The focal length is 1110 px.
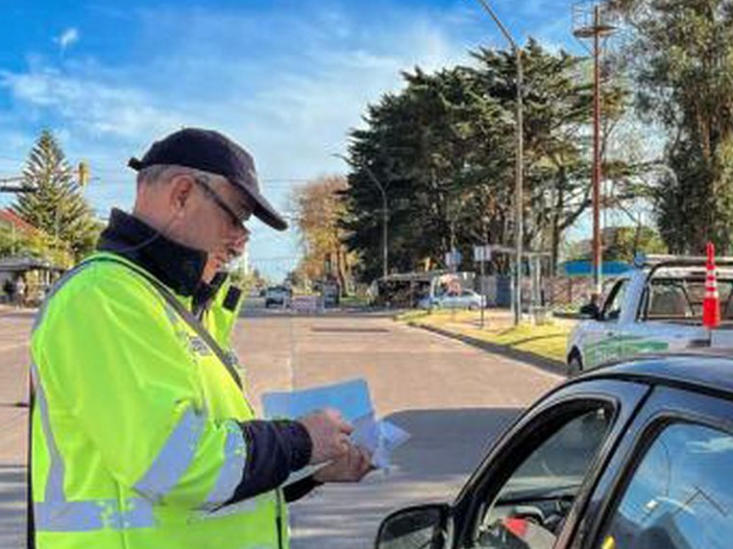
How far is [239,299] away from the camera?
105 inches

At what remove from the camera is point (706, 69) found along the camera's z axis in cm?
4091

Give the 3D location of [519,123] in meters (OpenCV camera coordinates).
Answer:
(4.10, -4.05, 29.81)

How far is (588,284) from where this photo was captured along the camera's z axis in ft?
217

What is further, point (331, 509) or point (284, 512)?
point (331, 509)

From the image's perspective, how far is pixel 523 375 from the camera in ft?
59.7

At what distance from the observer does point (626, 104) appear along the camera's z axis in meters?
48.8

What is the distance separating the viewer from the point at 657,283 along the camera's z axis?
11.9 meters

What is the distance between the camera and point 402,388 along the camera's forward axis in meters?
15.8

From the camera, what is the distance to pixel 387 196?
7121 cm

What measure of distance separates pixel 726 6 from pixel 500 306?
80.1 ft

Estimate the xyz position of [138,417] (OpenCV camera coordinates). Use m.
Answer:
(-0.41, 0.26, 2.01)

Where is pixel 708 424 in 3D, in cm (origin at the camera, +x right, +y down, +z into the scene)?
(51, 23, 164)

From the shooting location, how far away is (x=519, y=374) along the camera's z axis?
724 inches

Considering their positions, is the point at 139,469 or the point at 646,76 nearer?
the point at 139,469

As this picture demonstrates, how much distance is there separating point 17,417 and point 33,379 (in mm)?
10628

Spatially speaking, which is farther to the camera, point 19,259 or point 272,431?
point 19,259

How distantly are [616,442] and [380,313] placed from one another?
2262 inches

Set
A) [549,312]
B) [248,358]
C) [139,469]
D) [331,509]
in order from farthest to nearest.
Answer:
[549,312]
[248,358]
[331,509]
[139,469]

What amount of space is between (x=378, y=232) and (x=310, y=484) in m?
71.2

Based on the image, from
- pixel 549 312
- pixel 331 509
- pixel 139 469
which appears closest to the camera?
pixel 139 469

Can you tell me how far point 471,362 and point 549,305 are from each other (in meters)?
32.1

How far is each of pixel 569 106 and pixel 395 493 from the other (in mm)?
49382
